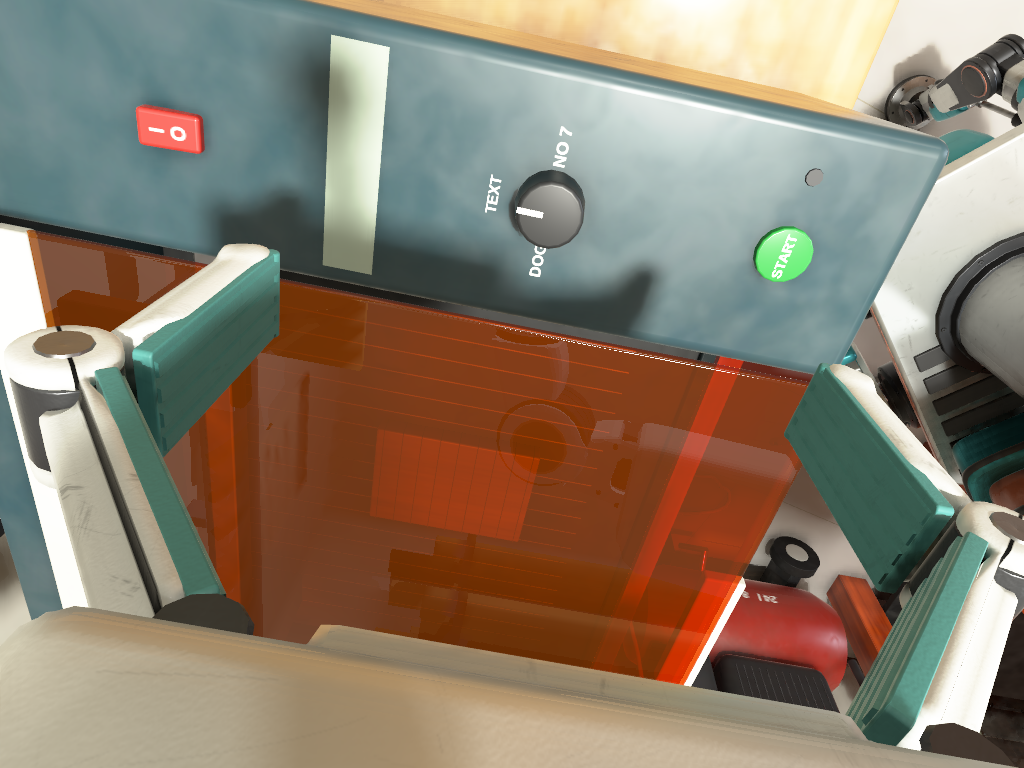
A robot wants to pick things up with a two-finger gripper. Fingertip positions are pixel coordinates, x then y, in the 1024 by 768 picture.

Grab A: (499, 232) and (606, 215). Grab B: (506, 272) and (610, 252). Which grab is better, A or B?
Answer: A

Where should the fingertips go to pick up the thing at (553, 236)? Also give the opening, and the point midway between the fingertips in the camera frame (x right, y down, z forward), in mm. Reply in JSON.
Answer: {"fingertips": [[494, 209], [606, 205]], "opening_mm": 50, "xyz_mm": [17, -79, 283]}

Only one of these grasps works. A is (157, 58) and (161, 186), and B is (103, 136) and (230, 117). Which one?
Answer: A

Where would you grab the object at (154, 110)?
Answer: [[172, 85], [173, 168]]

